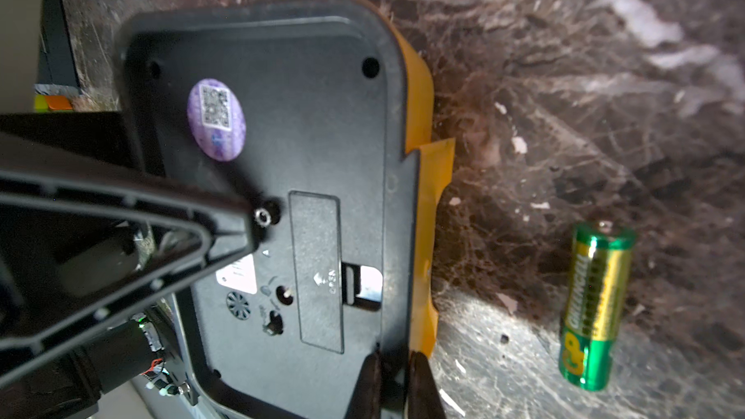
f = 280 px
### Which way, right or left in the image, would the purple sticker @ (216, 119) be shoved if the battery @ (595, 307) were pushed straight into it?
Left.

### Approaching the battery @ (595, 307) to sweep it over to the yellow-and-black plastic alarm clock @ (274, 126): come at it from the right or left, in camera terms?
Right.

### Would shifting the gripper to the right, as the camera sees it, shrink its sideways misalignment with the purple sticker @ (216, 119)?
No.

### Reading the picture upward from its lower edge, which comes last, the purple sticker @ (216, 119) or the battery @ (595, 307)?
The purple sticker.

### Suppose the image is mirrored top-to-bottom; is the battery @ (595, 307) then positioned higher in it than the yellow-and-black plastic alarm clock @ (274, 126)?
Yes.

